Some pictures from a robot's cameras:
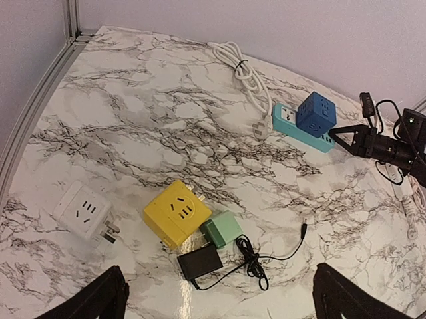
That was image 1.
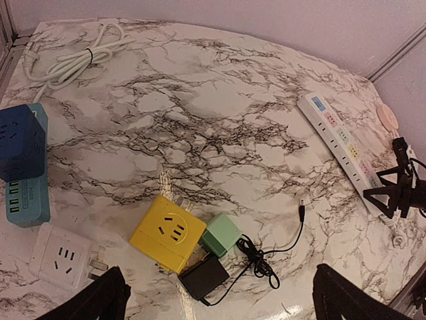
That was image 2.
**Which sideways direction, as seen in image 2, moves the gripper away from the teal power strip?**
right

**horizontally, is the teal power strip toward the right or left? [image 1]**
right

